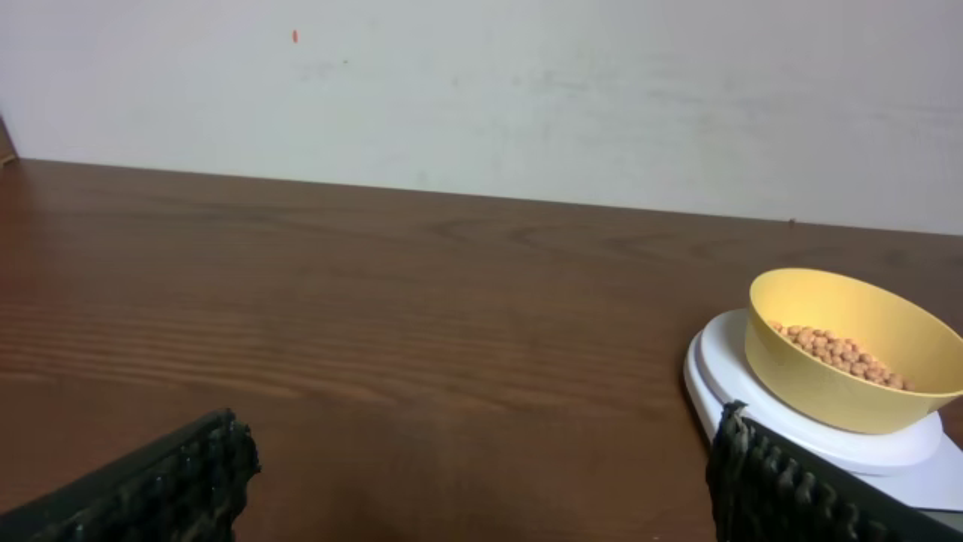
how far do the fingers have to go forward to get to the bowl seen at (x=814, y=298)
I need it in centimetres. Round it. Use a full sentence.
The forward offset of the bowl seen at (x=814, y=298) from the gripper's fingertips along the tool axis is 23 centimetres.
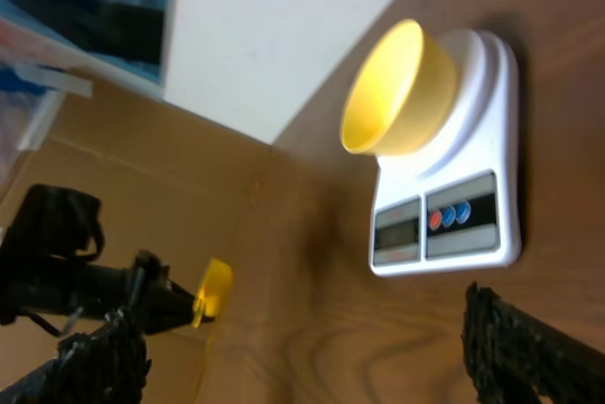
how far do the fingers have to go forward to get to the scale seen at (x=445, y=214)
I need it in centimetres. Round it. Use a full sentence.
The forward offset of the scale seen at (x=445, y=214) from the gripper's fingertips along the tool axis is 18 centimetres.
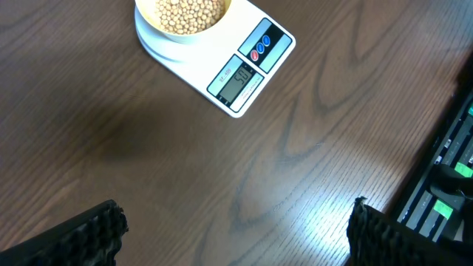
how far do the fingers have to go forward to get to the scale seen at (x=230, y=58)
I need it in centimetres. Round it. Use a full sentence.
The forward offset of the scale seen at (x=230, y=58) from the gripper's fingertips along the tool axis is 29 centimetres.
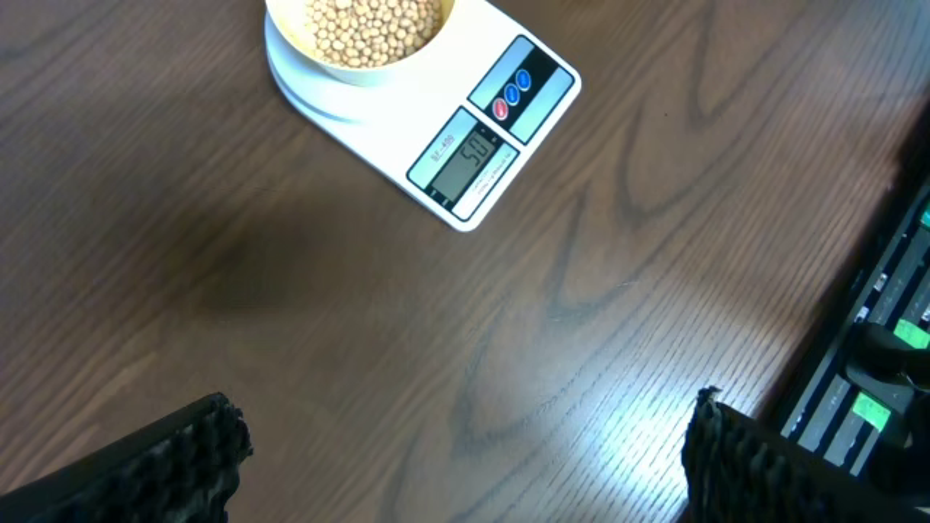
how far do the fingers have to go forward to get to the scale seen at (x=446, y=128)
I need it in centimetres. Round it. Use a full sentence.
The forward offset of the scale seen at (x=446, y=128) from the gripper's fingertips along the tool axis is 28 centimetres.
